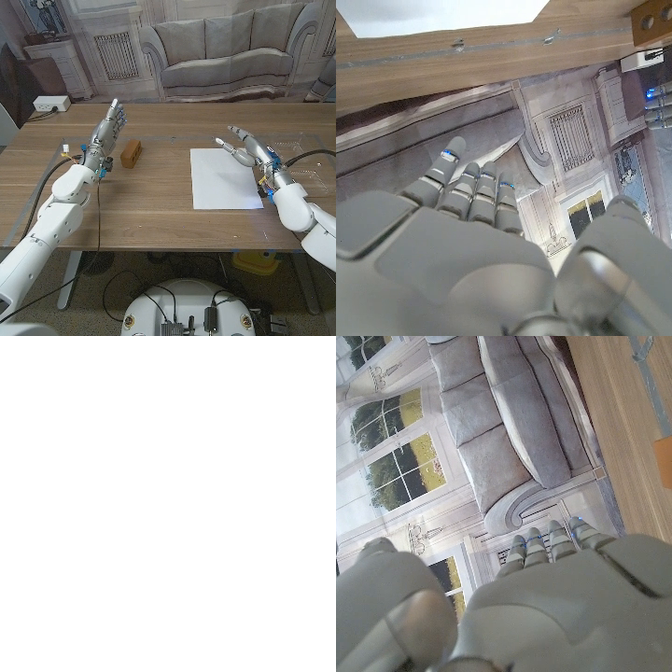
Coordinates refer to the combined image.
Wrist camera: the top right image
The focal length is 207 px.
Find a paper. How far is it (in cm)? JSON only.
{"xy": [442, 14], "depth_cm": 21.8}
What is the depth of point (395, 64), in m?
0.311
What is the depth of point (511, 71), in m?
0.531
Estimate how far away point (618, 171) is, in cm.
83.2
